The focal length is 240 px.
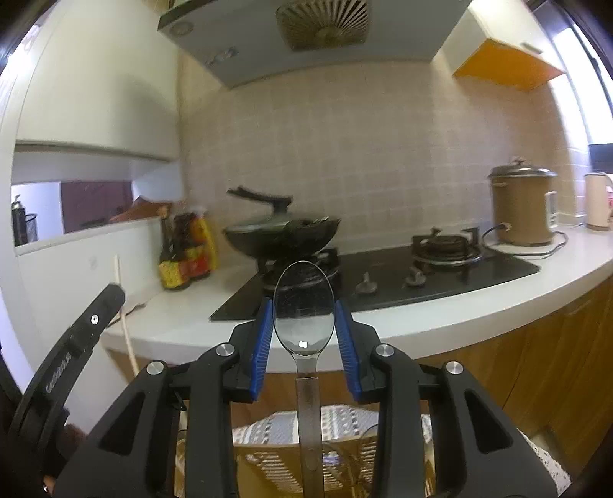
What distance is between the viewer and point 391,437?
0.04m

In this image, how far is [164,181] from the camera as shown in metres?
0.89

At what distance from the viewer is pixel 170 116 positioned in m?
0.79

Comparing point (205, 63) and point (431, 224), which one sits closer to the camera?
point (205, 63)

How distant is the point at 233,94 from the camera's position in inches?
31.81

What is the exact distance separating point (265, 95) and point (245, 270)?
0.70m

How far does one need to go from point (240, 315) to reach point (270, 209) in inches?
20.94

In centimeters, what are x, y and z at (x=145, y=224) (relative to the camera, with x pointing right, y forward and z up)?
(-54.2, 66.7, 8.3)

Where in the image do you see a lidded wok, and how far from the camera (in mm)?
(282, 234), 473 mm

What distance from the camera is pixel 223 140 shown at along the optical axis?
85.5 centimetres

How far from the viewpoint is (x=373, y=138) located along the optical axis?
2.577 feet

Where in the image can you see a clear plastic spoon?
[305,330]

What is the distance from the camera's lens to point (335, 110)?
780 millimetres

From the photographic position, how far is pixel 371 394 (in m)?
0.07

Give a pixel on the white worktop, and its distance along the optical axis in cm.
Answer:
(441,310), 32.2 cm

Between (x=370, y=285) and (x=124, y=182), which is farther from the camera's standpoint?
(x=124, y=182)

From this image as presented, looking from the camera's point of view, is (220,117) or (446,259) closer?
(446,259)

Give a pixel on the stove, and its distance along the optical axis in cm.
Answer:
(383, 276), 51.3 cm

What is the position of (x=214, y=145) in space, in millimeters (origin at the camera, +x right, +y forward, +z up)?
(-378, 864, 432)

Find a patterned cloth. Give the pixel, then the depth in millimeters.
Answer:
(333, 421), 264 millimeters

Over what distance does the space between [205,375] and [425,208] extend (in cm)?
91.4

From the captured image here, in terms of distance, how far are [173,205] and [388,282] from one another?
885 mm

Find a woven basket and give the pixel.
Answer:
(268, 464)
